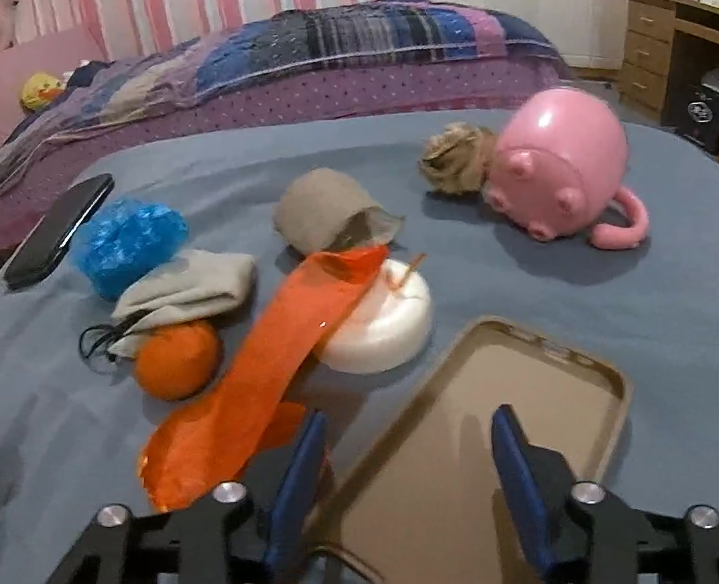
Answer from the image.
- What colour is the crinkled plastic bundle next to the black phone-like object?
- Bright blue
- Which has more distance from the camera: the spot seen at (332, 209) or the brown phone case seen at (459, 537)?
- the spot seen at (332, 209)
- What distance is the pink piggy bank seen at (563, 169) from the camera at?
- about 181 mm
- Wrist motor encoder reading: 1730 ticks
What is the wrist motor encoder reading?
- 1730 ticks
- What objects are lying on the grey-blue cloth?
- Pink mug-like object, crumpled brown paper, cardboard tube, white round object, orange strip, orange ball, small cloth pouch, blue plastic bundle, black phone-like object, shallow brown tray
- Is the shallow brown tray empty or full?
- The shallow brown tray is empty.
- Distance of the white round block seen at (385, 323) from the lens?
- about 167 mm
